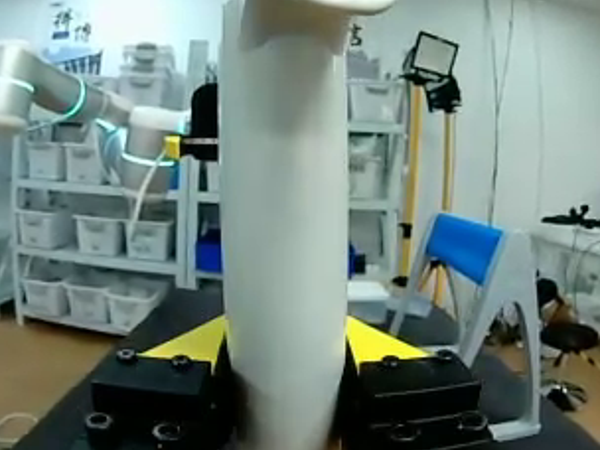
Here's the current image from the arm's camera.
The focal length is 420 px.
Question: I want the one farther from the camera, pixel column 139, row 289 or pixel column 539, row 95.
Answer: pixel column 539, row 95

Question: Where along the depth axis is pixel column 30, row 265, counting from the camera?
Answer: 2.46 m

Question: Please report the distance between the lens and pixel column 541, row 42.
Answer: 2.68 m

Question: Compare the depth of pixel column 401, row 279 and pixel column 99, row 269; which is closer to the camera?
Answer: pixel column 401, row 279

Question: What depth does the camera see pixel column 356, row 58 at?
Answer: 2.65 m

